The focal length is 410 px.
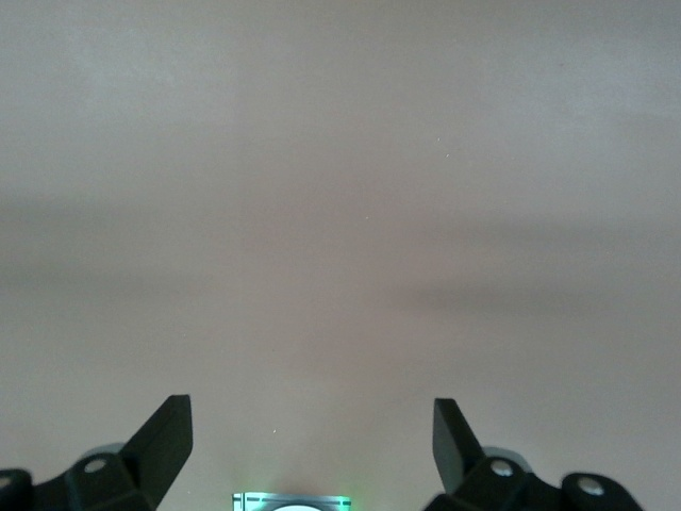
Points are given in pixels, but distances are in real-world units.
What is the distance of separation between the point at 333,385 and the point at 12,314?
46.3 centimetres

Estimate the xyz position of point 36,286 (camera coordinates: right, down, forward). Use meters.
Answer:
(-0.420, 0.041, 0.558)

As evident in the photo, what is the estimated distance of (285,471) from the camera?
0.652 meters

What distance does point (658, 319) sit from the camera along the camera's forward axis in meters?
0.575

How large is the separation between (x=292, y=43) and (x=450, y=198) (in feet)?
0.871

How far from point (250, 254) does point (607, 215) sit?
469 millimetres

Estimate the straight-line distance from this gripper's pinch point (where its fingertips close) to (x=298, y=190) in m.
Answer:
0.387

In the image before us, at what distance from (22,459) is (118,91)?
1.932 feet

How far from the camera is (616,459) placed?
645 mm

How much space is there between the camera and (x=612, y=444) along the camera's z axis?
63.7 cm

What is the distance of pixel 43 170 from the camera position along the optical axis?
512 millimetres

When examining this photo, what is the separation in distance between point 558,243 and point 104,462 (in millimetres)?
560

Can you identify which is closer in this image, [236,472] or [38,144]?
[38,144]

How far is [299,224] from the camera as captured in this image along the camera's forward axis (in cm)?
53.3

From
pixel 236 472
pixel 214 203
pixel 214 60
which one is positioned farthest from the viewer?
pixel 236 472

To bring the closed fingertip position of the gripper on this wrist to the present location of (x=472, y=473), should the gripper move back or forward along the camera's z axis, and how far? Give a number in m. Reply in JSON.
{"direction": "back", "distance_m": 0.059}

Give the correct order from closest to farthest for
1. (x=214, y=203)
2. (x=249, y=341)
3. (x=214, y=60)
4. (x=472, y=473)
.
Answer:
(x=472, y=473), (x=214, y=60), (x=214, y=203), (x=249, y=341)

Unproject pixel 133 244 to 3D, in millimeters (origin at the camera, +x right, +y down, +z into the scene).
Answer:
(-277, -17, 541)

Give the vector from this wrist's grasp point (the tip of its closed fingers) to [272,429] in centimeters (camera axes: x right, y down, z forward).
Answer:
(-9.7, 20.4, 46.4)

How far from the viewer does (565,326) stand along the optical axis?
22.73 inches

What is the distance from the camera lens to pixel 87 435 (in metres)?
0.631

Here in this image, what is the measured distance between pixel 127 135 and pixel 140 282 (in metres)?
0.192

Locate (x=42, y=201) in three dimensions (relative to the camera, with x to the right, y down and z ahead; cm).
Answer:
(-38.7, -7.1, 52.4)

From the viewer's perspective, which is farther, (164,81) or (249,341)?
(249,341)

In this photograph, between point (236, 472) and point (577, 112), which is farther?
point (236, 472)

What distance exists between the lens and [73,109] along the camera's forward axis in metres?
0.491

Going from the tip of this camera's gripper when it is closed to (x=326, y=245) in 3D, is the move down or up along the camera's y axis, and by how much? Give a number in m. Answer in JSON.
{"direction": "up", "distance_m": 0.075}
